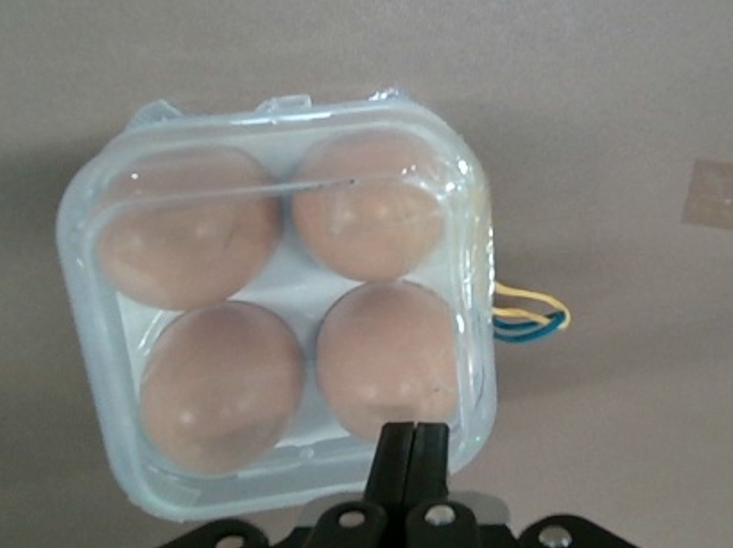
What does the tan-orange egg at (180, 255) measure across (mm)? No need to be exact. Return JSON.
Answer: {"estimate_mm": 41}
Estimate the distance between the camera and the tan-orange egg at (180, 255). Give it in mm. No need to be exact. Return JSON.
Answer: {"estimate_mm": 165}
